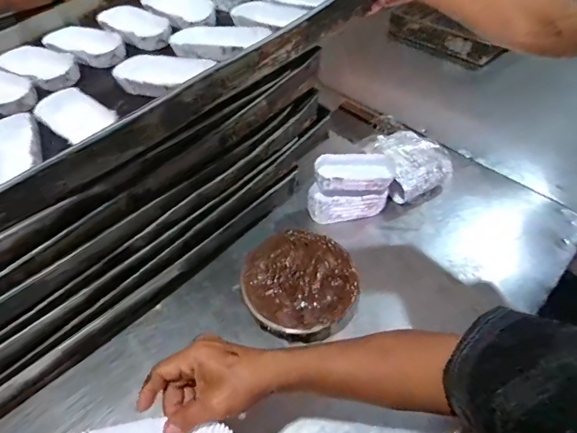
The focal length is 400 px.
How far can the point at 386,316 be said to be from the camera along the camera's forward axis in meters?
0.678

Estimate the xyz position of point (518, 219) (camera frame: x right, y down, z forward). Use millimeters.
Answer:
(442, 5, 781)

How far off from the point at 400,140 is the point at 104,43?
54.6 cm

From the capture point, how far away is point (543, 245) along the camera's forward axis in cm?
74.6

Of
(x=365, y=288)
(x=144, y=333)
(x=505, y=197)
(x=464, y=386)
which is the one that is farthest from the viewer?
(x=505, y=197)

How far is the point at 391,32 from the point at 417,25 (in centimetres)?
9.7

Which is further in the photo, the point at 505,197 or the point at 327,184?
the point at 505,197

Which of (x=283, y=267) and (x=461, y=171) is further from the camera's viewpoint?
(x=461, y=171)

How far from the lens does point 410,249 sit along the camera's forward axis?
2.410 ft

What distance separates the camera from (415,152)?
776mm

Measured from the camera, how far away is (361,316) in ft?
2.249

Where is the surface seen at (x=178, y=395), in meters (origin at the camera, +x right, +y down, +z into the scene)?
(-0.107, 0.174, 0.393)

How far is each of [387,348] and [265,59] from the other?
1.216ft

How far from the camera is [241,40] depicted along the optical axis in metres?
0.557

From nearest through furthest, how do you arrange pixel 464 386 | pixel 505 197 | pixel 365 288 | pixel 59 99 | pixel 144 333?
1. pixel 464 386
2. pixel 59 99
3. pixel 144 333
4. pixel 365 288
5. pixel 505 197

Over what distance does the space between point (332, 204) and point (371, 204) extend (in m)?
0.076

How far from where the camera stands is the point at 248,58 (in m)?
0.479

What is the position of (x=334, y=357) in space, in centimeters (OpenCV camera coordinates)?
(4.4, 13.7, 39.6)

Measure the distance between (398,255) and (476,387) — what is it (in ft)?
1.245

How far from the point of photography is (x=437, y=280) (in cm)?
70.0

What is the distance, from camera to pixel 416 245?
2.422ft

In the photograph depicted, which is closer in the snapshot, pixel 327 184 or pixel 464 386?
pixel 464 386

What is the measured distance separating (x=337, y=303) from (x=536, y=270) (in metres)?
0.380
